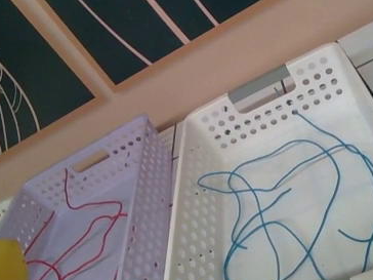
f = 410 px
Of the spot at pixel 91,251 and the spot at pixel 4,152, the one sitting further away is the spot at pixel 4,152.
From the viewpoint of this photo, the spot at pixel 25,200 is 0.67m away.
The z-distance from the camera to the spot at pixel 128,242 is 0.41m.
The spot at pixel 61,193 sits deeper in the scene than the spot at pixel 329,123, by 0.21m.
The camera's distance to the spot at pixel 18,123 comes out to 0.74m.
